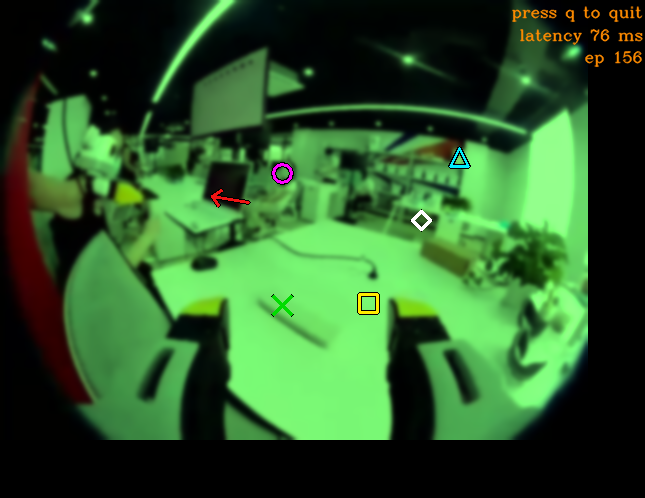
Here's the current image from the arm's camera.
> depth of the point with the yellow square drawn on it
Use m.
About 0.5 m from the camera.
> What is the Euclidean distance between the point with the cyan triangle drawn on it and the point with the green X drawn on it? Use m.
I'd say 6.0 m.
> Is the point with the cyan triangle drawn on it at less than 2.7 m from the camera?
No.
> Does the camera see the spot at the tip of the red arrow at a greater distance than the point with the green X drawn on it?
Yes.
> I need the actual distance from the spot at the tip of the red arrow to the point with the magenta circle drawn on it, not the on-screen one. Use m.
Around 2.1 m, point to point.
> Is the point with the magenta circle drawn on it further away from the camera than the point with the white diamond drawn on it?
No.
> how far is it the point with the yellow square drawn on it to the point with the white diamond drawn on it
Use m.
They're about 5.0 m apart.
